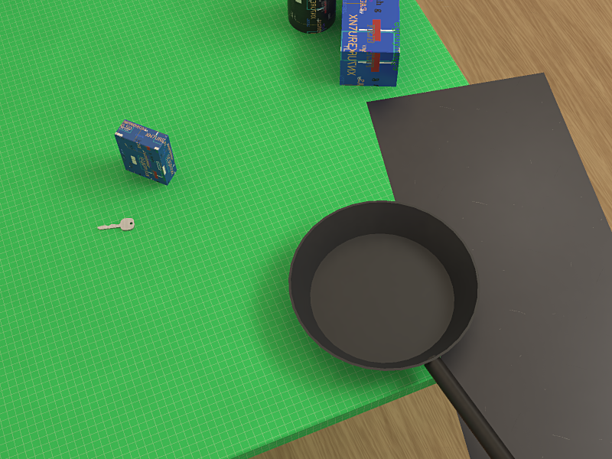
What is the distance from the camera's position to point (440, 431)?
67.54 inches

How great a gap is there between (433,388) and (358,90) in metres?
0.666

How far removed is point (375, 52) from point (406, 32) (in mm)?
142

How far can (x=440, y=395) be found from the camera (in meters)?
1.750

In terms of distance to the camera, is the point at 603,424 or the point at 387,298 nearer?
the point at 603,424

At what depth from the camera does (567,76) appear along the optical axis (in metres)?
2.141

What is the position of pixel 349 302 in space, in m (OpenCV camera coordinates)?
(0.057, 0.094, 1.182)

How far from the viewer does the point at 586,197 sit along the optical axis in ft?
4.140

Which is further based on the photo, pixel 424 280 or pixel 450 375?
pixel 424 280

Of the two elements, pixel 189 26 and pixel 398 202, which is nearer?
pixel 398 202

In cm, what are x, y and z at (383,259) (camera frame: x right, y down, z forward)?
(10.3, 4.0, 121.3)

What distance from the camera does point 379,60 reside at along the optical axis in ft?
4.317

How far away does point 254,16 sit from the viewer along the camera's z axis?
4.732ft

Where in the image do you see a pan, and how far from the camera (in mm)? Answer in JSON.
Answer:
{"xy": [391, 295], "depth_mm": 1186}

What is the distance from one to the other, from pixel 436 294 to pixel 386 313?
0.232 ft

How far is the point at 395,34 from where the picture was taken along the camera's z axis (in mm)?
1317

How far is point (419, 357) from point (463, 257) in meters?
0.146

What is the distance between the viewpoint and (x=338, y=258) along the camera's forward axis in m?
1.215
